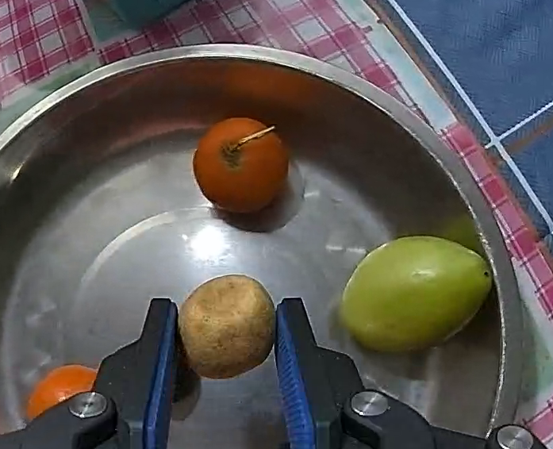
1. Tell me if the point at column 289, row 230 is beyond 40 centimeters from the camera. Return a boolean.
False
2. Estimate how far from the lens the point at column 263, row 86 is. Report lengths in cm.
19.1
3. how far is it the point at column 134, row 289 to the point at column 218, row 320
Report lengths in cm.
9.4
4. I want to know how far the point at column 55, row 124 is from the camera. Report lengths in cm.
19.0
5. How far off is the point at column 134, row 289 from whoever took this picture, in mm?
196
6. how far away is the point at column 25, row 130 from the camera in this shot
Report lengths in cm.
18.5
